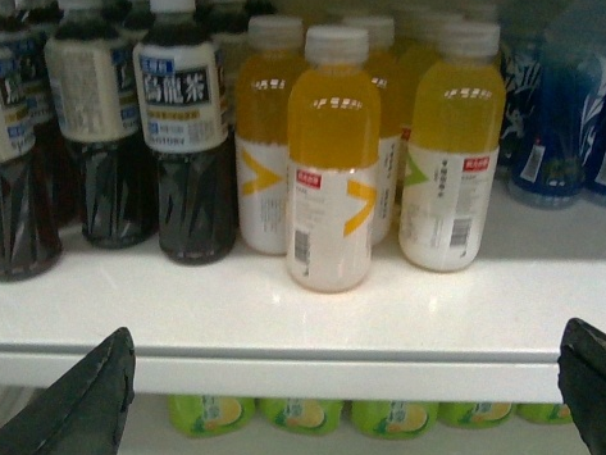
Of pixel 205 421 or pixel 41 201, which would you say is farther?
pixel 205 421

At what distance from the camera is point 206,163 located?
375 mm

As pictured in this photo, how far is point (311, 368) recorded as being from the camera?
33.5cm

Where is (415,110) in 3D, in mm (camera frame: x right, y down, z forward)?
(81, -84, 370)

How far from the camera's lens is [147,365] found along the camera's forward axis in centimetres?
33.5

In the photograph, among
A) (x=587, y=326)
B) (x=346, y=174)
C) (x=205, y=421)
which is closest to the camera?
(x=587, y=326)

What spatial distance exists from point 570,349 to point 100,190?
14.87 inches

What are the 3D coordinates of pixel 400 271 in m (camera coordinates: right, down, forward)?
(0.077, 0.035, 0.410)

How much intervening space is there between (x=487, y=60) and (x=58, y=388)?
1.122 ft

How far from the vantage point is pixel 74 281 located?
1.292ft

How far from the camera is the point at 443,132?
14.08 inches

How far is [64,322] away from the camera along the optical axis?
35.6 cm

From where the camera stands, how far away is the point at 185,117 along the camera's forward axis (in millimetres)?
350

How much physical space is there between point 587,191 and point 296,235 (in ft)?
1.113

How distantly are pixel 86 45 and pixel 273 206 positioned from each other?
0.175 m

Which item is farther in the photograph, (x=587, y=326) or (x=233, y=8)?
(x=233, y=8)

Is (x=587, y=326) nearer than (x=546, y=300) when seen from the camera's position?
Yes

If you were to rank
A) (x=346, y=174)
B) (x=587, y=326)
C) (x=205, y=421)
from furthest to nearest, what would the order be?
1. (x=205, y=421)
2. (x=346, y=174)
3. (x=587, y=326)

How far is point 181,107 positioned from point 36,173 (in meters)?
0.127

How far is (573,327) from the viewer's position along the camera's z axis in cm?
9.5

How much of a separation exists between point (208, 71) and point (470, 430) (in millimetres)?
474

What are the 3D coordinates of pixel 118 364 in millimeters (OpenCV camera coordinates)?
(-33, 25, 92)

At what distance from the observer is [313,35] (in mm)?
314
